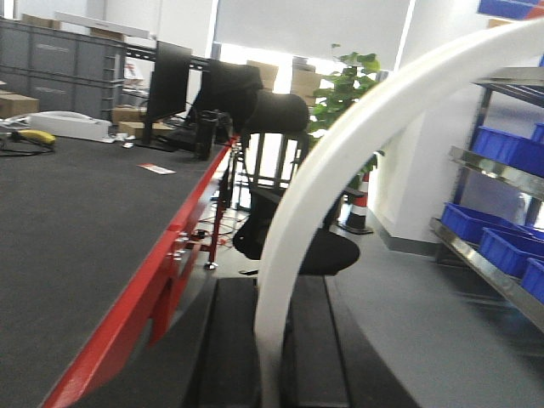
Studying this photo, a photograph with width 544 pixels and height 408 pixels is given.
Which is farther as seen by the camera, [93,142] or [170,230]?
[93,142]

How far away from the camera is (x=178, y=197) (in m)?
1.260

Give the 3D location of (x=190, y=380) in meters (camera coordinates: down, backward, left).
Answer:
(0.033, -0.073, 0.012)

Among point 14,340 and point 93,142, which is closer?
point 14,340

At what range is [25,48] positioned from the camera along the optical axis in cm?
206.5

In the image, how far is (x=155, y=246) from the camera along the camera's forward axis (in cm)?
93.5

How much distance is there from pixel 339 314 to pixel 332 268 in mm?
1807

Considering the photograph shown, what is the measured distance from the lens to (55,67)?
6.890 feet

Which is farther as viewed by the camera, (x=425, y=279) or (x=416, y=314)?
(x=425, y=279)

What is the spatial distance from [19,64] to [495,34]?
2.420 meters

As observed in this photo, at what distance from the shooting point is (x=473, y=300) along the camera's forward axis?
2532 millimetres

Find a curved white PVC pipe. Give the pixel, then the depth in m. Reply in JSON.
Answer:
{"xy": [340, 144], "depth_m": 0.087}

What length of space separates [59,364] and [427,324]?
205.1 centimetres

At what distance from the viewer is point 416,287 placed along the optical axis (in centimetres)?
258.0

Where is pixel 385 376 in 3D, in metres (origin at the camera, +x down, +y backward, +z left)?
(0.034, -0.075, -0.022)

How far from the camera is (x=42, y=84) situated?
2123 millimetres

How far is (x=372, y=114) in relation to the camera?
8.5 cm

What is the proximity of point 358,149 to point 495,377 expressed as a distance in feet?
7.238
